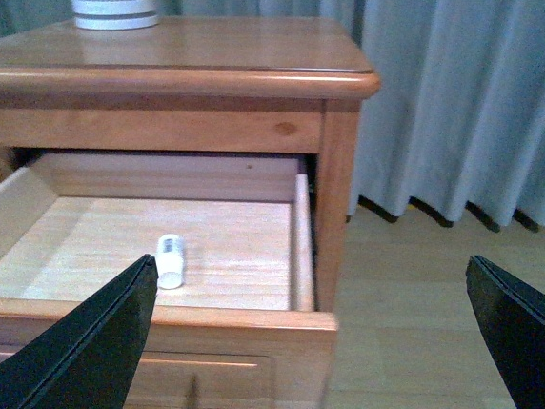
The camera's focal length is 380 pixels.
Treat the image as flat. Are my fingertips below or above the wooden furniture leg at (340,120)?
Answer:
Below
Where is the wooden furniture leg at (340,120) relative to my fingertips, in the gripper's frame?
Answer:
2.2 inches right / 2.8 inches down / 12.0 inches forward
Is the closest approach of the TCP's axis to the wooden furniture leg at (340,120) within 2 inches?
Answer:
No
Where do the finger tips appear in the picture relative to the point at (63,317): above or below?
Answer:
Above
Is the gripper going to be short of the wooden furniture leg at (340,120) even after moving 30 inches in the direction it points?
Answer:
No
